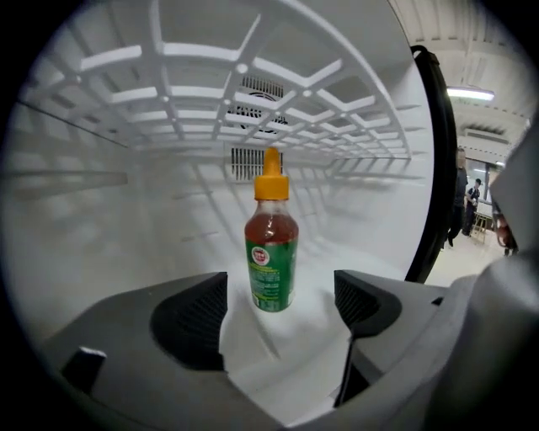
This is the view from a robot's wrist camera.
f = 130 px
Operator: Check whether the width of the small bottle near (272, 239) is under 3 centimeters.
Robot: No
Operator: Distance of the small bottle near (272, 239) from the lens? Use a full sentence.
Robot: The z-distance from the camera to the small bottle near (272, 239) is 9.9 centimeters.
